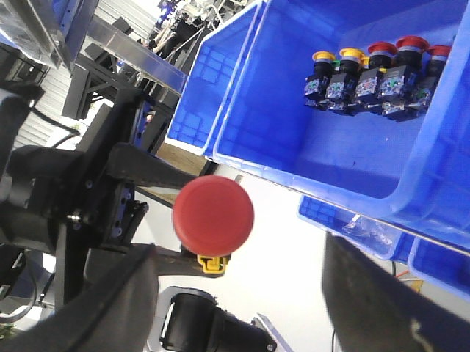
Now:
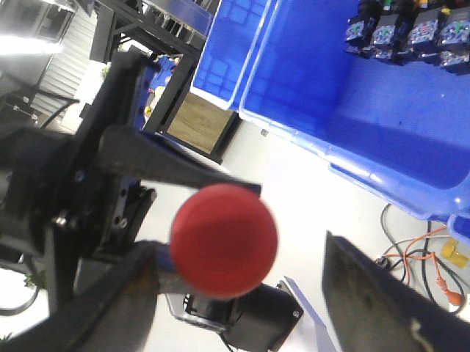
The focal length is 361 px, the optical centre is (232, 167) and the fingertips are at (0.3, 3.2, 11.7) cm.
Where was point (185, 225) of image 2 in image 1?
[184, 204]
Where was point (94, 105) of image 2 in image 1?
[100, 131]
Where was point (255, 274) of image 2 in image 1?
[238, 237]
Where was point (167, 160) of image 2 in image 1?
[163, 169]
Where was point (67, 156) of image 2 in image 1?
[80, 167]
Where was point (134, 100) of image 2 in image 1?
[134, 127]
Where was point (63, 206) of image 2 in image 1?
[77, 206]
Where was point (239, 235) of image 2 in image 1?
[223, 211]
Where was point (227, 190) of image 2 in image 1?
[215, 178]
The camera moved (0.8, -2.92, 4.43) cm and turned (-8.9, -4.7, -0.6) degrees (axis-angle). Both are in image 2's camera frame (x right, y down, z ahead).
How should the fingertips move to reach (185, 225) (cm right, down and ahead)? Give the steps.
Same point in image 1: (184, 204)
Lens distortion: small
Corrected for the turn = (184, 204) rotated by (8.9, 4.7, 0.6) degrees = (214, 147)
Disparity in y = 147 - 225 = -78 px
Pixels from centre = 147 - 167 = -20 px
Depth = (focal length * move down - pixels from centre * move ahead) / disparity = (361 * (-2.92) - (-20) * 4.43) / (-78) = (-1054.12 - (-88.6)) / (-78) = -965.52 / (-78) = 12.4 cm
Right of the camera = (x - centre x) * depth / focal length = (185 - 232) * 12.4 / 361 = -1.6 cm
Down from the camera = (y - centre y) * depth / focal length = (225 - 167) * 12.4 / 361 = 2.0 cm
Offset = (right, down, depth) - fingertips = (-1.6, 2.0, 12.4) - (0.3, 3.2, 11.7) = (-1.9, -1.2, 0.7) cm
Between the fingers? maybe
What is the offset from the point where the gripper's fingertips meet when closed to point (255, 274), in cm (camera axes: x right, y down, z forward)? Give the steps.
Same point in image 1: (238, 237)
Lens distortion: small
Corrected for the turn = (238, 237) rotated by (8.9, 4.7, 0.6) degrees = (267, 180)
Disparity in y = 180 - 274 = -94 px
Pixels from centre = 180 - 167 = 13 px
Depth = (focal length * move down - pixels from centre * move ahead) / disparity = (361 * (-2.92) - 13 * 4.43) / (-94) = (-1054.12 - 57.59) / (-94) = -1111.71 / (-94) = 11.8 cm
Right of the camera = (x - centre x) * depth / focal length = (255 - 232) * 11.8 / 361 = 0.8 cm
Down from the camera = (y - centre y) * depth / focal length = (274 - 167) * 11.8 / 361 = 3.5 cm
Offset = (right, down, depth) - fingertips = (0.8, 3.5, 11.8) - (0.3, 3.2, 11.7) = (0.5, 0.3, 0.1) cm
Between the fingers? yes
